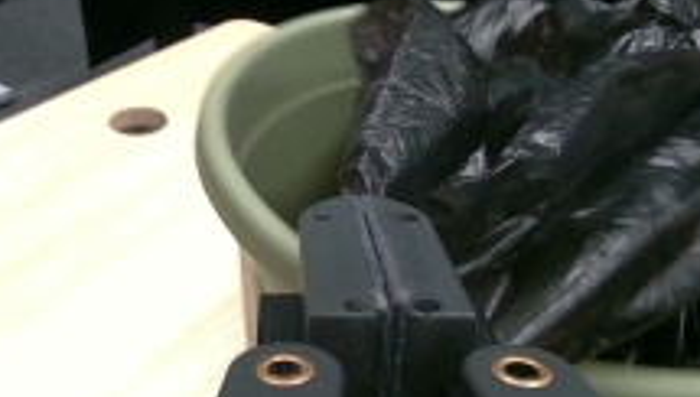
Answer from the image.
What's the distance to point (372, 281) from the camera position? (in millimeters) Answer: approx. 88 millimeters
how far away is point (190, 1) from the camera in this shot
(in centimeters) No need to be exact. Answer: approx. 174 centimeters
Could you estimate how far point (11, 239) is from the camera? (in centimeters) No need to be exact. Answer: approx. 45 centimeters
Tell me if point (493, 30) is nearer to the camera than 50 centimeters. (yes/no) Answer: yes
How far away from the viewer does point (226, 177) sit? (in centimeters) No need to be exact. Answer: approx. 19 centimeters
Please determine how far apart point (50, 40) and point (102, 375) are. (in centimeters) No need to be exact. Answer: approx. 205 centimeters
